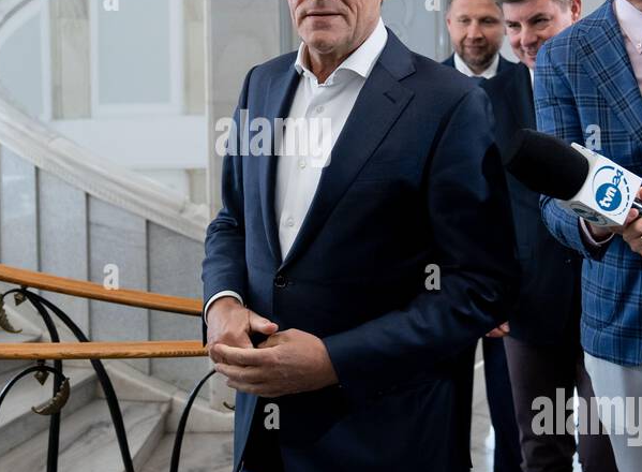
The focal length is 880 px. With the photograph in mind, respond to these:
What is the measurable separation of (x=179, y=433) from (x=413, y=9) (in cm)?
454

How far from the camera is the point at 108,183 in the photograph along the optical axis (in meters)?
4.61

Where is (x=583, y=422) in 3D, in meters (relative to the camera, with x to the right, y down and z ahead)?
(0.68, 0.48, 2.36)

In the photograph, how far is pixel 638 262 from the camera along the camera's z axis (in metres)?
1.82

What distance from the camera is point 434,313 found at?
1407 mm

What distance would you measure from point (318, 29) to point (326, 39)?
2cm

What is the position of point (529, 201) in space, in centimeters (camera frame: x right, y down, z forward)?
(59, -10, 252)

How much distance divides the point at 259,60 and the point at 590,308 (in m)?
3.82

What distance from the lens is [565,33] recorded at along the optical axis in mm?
1925

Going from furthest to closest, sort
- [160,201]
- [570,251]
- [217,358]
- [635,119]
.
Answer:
[160,201] > [570,251] > [635,119] > [217,358]

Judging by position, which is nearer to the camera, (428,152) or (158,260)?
(428,152)

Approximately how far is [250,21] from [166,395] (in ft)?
7.70

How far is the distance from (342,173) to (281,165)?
16 cm

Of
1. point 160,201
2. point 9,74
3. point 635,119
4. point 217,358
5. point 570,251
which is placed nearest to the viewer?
point 217,358

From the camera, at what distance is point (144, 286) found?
15.4 feet

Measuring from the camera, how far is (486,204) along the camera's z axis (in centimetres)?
143

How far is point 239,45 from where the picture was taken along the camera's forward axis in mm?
5415

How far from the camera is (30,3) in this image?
6.82 m

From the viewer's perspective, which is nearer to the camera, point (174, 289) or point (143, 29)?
point (174, 289)

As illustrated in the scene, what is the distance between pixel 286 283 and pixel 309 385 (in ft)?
0.58

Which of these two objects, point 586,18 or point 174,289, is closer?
point 586,18

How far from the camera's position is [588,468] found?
2361 mm

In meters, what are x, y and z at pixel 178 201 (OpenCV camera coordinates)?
(-0.76, -0.19, 4.65)
